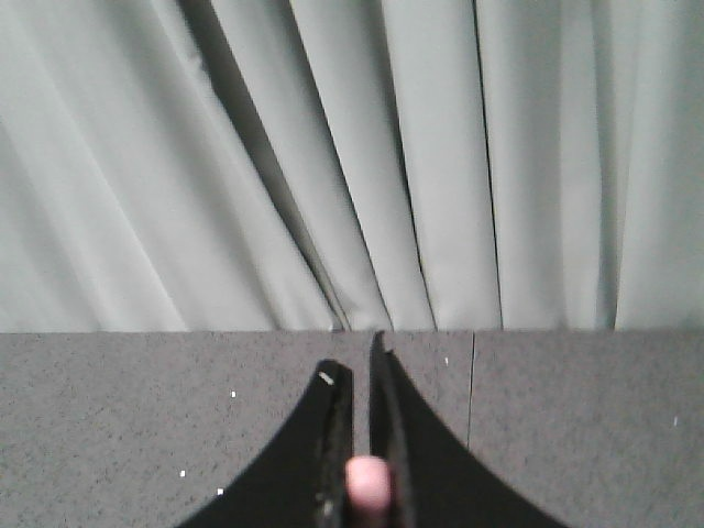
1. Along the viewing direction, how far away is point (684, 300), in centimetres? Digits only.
51.6
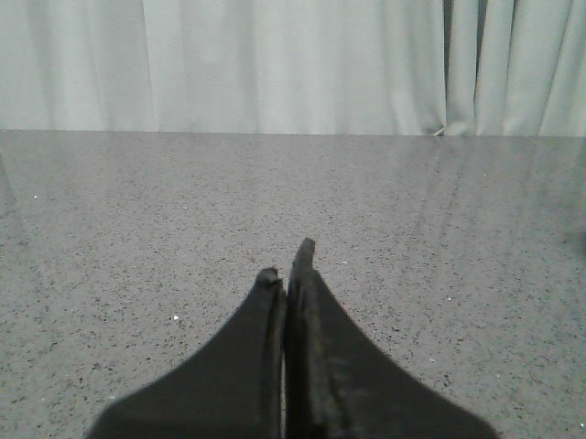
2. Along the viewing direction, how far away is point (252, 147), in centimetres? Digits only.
75.4
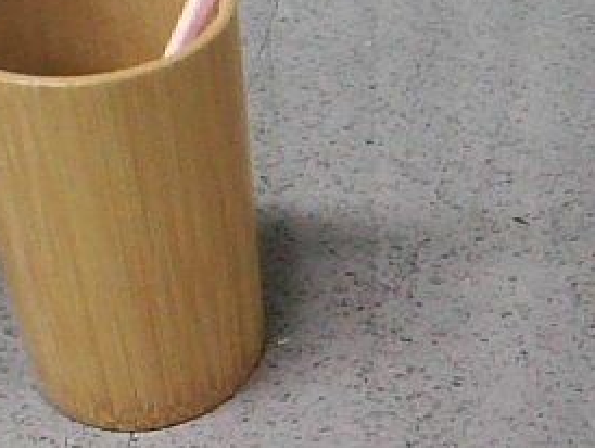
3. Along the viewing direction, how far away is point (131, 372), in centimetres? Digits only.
32.3
